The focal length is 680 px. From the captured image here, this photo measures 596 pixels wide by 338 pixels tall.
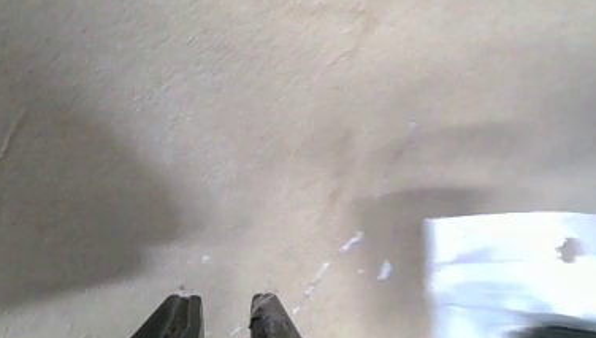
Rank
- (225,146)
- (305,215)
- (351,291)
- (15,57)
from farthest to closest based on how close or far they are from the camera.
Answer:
(351,291) > (305,215) > (225,146) > (15,57)

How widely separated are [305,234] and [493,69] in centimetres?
7.4

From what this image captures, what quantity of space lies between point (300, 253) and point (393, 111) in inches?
1.78

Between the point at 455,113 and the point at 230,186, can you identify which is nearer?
the point at 230,186

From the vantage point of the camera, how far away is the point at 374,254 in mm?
204

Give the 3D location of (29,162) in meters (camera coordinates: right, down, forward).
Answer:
(-0.052, -0.001, 0.128)

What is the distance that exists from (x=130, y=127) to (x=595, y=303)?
0.11m

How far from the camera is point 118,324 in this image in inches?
6.20

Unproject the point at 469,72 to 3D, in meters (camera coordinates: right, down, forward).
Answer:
(0.048, -0.027, 0.195)

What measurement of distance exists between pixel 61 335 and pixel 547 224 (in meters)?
0.11

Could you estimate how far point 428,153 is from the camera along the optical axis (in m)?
0.20

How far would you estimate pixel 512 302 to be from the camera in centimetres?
15.7

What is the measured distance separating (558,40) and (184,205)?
130 millimetres

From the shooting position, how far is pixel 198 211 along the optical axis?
158mm

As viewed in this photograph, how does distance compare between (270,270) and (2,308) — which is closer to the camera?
(2,308)

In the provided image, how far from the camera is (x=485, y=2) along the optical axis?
0.19 meters

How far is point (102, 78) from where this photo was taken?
0.13 meters

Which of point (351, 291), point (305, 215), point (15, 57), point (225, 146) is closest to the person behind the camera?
point (15, 57)

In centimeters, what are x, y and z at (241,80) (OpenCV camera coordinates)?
(-1.3, -1.9, 15.0)

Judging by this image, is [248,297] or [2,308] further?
[248,297]

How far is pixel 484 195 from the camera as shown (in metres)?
0.23

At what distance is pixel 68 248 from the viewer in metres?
0.14
